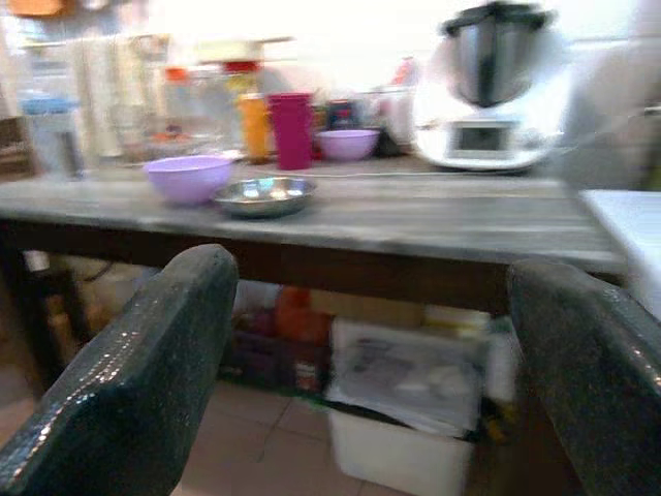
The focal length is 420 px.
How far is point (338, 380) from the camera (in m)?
0.949
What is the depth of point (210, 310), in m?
0.082
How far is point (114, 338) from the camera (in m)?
0.062
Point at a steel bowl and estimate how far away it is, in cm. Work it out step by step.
Pixel: (266, 192)
Opposite edges: (216, 196), (311, 196)
Size in the image = 311 − 216 = 95 px
Real size ≈ 15.1 cm
Depth = focal length × real size / size in the image = 420 × 15.1 / 95 = 66.8 cm
